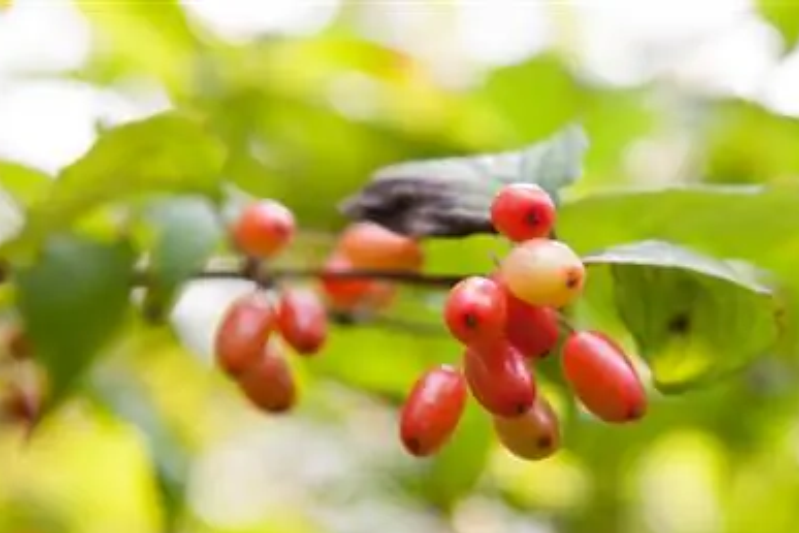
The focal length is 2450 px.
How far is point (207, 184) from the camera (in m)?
0.459
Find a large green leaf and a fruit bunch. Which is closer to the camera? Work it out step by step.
Large green leaf: at (731, 232), depth ≈ 42.3 cm
Fruit bunch: at (519, 341), depth ≈ 37.5 cm
Compare the depths: 37.5 < 42.3
Answer: fruit bunch
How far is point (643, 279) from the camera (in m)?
0.395
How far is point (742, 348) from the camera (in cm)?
40.0
